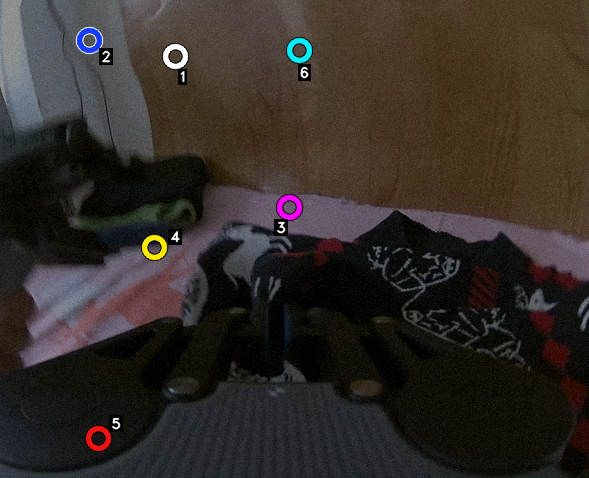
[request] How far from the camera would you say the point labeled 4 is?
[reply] roughly 37.4 centimeters
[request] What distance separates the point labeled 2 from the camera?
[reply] roughly 49.3 centimeters
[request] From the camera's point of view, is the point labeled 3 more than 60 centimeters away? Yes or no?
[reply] no
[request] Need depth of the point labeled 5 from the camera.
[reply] roughly 3.6 centimeters
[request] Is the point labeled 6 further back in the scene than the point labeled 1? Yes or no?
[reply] no
